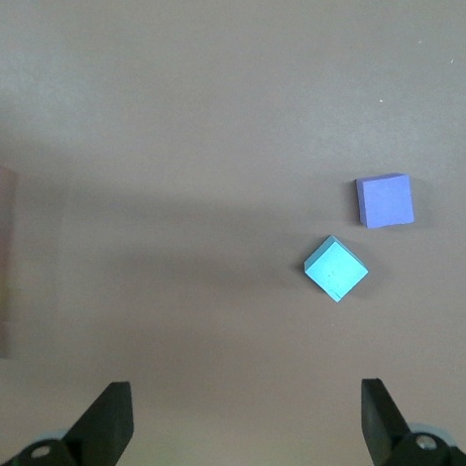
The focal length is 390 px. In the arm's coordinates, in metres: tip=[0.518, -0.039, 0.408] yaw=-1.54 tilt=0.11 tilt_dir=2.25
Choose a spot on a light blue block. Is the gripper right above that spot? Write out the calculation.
Light blue block: at (333, 266)
Spot straight below the gripper: (288, 231)
Gap right in the picture ≈ 0.060 m
Gap up in the picture ≈ -0.038 m
Picture right, in the arm's axes = (cos(yaw), sin(yaw)) = (cos(-1.54), sin(-1.54)) = (0.031, -1.000)
Picture up, in the arm's axes = (-sin(yaw), cos(yaw)) = (1.000, 0.031)
Move = gap right · picture right + gap up · picture up = 0.060 · (0.031, -1.000) + (-0.038) · (1.000, 0.031) = (-0.036, -0.061) m
Goal = tip + move = (0.518, -0.039) + (-0.036, -0.061) = (0.482, -0.100) m
Distance to move = √((-0.036)² + (-0.061)²) = 0.071 m
Lined up (within 0.02 m)? 0.071 ≥ 0.02, so no
